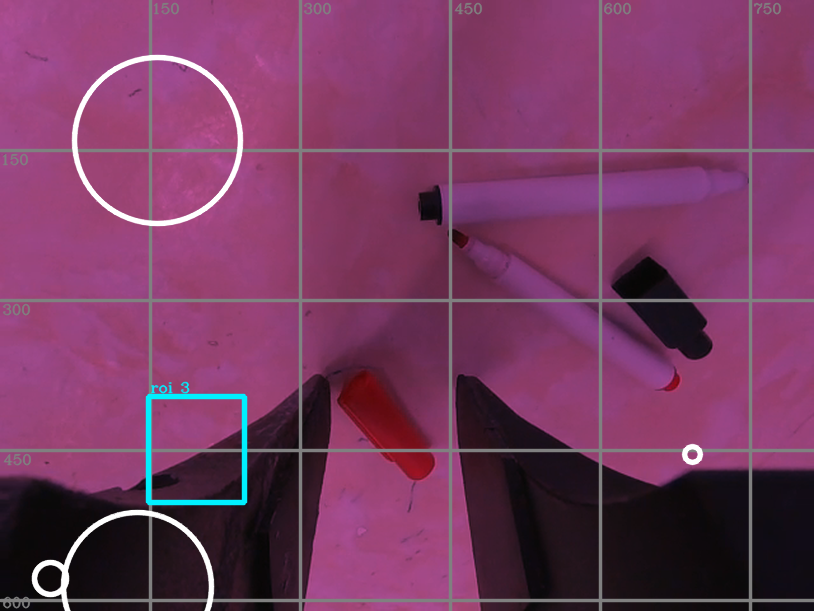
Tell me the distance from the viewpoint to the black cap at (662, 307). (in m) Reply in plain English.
The camera is 0.135 metres from the black cap at (662, 307).
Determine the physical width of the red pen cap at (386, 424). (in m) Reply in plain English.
That'd be about 0.013 metres.
